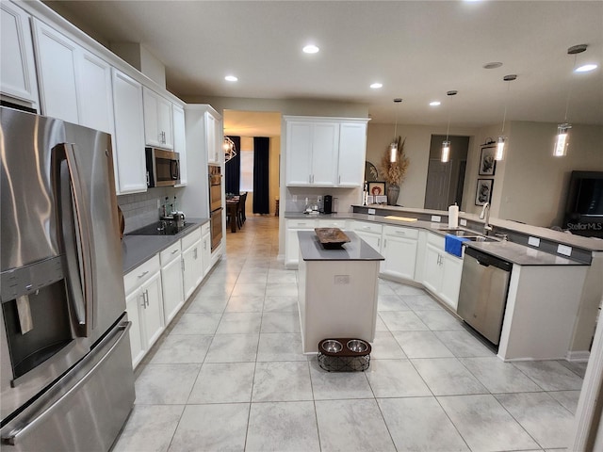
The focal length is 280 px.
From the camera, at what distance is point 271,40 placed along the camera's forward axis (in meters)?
2.55

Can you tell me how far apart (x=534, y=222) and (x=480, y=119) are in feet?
8.70

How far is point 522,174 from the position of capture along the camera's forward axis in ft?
19.5

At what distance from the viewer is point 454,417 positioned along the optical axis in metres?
1.81

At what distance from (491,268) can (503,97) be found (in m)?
3.09

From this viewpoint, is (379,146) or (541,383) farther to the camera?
(379,146)

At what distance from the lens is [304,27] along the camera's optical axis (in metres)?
2.31

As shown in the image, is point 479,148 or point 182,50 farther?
point 479,148

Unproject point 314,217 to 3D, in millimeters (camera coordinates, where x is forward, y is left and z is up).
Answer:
(4426, -200, 126)

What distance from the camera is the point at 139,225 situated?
125 inches

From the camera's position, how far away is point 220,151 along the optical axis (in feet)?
15.1

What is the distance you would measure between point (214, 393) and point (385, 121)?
6176mm

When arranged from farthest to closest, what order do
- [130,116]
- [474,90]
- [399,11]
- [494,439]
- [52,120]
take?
[474,90]
[130,116]
[399,11]
[494,439]
[52,120]

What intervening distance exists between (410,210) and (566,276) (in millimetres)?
2237

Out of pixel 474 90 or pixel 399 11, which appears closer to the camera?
pixel 399 11

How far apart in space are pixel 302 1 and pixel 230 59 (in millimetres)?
1317

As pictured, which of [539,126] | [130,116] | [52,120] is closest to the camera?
[52,120]

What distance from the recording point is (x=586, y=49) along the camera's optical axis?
2.53 metres

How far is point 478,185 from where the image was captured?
675 cm

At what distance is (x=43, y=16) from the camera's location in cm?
153

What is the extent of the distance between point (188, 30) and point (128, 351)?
8.33 ft

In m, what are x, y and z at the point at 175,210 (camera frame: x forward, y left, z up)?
(3.95, 1.77, 0.22)

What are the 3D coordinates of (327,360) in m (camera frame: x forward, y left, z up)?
(2.31, -0.21, -1.10)
